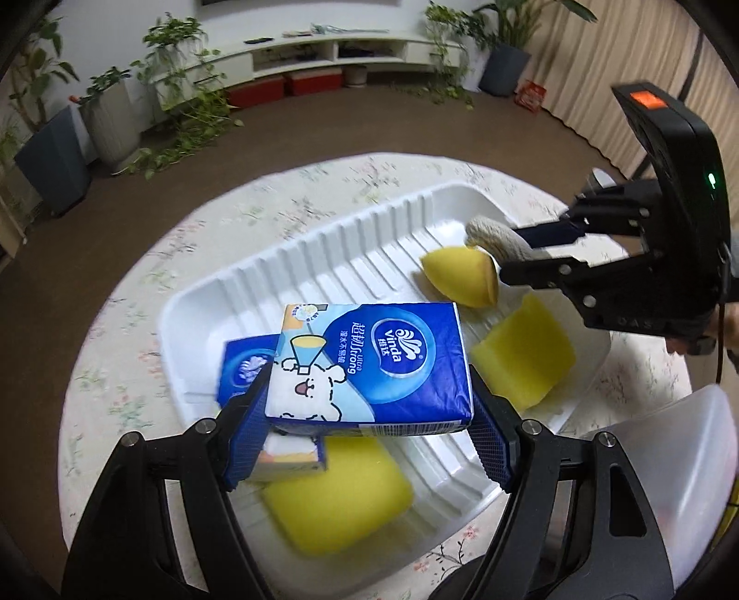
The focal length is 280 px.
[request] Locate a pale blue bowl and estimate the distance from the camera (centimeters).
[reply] Not found.
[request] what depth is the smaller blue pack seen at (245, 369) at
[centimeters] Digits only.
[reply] 13.2
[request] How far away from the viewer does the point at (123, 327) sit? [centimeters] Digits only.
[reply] 16.5
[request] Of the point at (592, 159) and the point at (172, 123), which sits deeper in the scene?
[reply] point at (592, 159)
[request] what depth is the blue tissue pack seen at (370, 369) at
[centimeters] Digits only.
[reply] 9.8
